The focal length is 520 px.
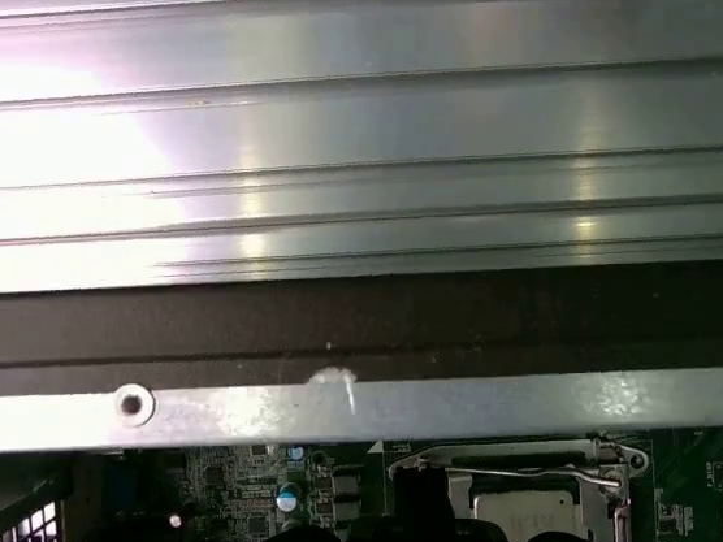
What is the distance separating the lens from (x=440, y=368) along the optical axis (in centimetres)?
5.7

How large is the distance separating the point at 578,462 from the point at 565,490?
0.040ft

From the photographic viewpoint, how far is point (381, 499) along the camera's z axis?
0.202m

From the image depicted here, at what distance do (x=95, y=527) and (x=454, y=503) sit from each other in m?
0.136

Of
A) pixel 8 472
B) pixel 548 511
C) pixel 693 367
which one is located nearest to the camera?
pixel 693 367

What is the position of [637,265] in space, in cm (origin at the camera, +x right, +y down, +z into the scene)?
(3.0, -0.1, 5.6)

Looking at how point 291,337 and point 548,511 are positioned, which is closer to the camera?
point 291,337

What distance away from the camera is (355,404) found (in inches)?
2.27

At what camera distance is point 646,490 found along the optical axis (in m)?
0.199

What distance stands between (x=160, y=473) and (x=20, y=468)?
0.081 meters

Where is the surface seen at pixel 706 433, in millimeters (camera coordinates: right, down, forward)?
(138, 65, 199)

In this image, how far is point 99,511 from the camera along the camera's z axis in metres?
0.192

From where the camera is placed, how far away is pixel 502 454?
0.200 meters

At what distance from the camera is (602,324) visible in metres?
0.056

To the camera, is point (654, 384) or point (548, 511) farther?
point (548, 511)

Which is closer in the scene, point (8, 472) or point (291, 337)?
point (291, 337)

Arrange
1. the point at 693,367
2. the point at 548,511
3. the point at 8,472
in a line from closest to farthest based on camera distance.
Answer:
the point at 693,367 → the point at 8,472 → the point at 548,511

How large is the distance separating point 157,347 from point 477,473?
0.171 m

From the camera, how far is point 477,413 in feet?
0.187

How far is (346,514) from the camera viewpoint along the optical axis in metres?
0.198

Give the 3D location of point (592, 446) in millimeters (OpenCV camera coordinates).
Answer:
(91, 69, 198)

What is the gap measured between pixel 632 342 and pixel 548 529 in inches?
6.68
